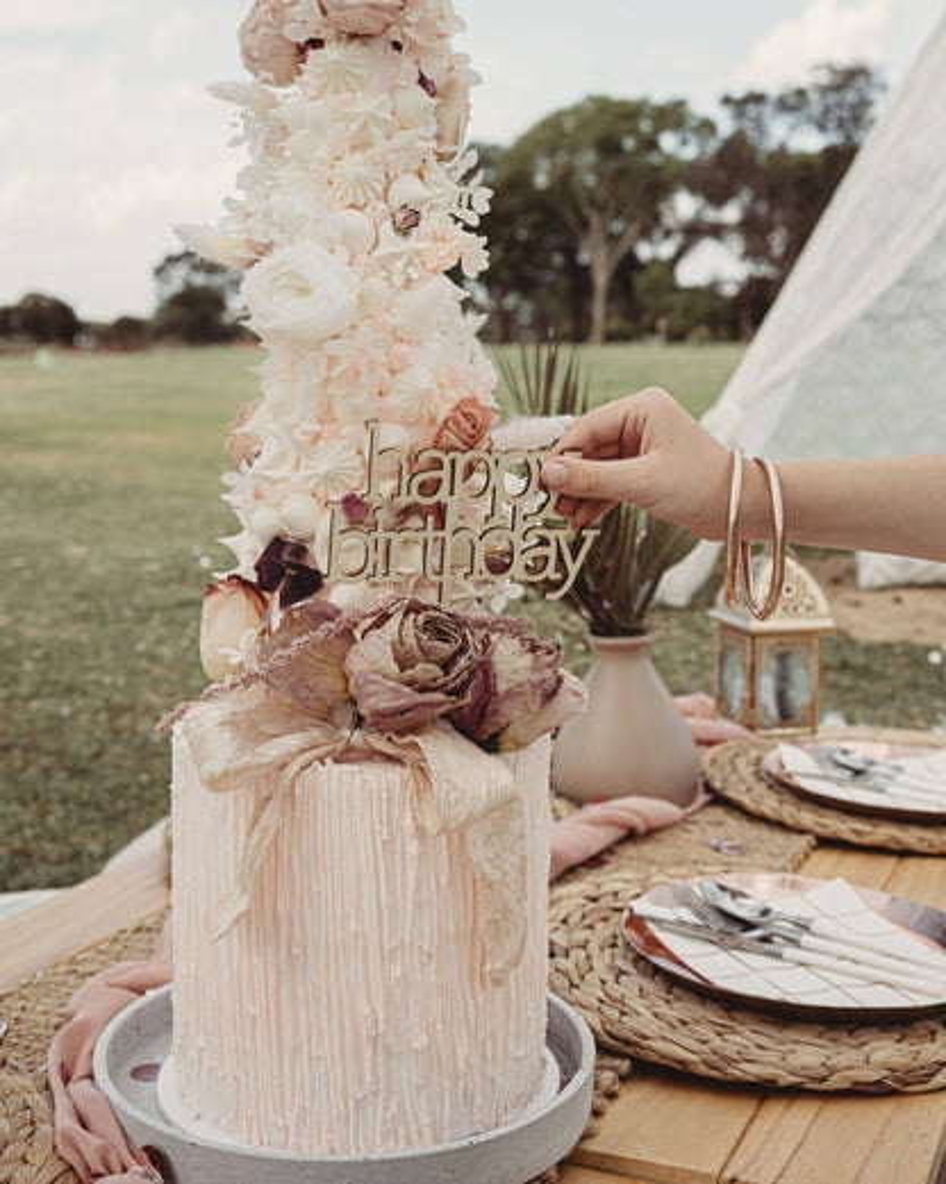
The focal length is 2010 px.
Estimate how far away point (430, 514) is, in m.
0.96
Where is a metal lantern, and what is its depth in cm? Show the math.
Location: (774, 655)
Edges: (760, 730), (790, 557)
Span in pixels = sqrt((790 - 760)**2 + (730 - 557)**2) = 176 px
Real span ~ 15.4 cm
Depth = focal length * real span / span in pixels = 2010 * 15.4 / 176 = 175.9 cm
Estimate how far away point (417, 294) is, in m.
0.95
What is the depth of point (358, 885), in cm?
92.3
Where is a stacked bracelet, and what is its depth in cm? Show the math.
Location: (744, 548)
Edges: (753, 614), (756, 457)
Span in pixels = sqrt((756 - 753)**2 + (614 - 457)**2) = 157 px
Real span ~ 8.9 cm
Depth = focal length * real span / span in pixels = 2010 * 8.9 / 157 = 113.9 cm
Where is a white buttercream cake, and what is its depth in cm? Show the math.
Location: (351, 971)
Edges: (178, 735), (451, 1139)
Span in pixels = sqrt((451 - 178)**2 + (1139 - 735)**2) = 488 px
Real span ~ 22.8 cm
Depth = focal length * real span / span in pixels = 2010 * 22.8 / 488 = 93.9 cm
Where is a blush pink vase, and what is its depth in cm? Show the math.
Location: (626, 732)
Edges: (617, 637), (631, 791)
Span in pixels = sqrt((631 - 617)**2 + (791 - 637)**2) = 155 px
Real span ~ 11.7 cm
Depth = focal length * real span / span in pixels = 2010 * 11.7 / 155 = 151.7 cm
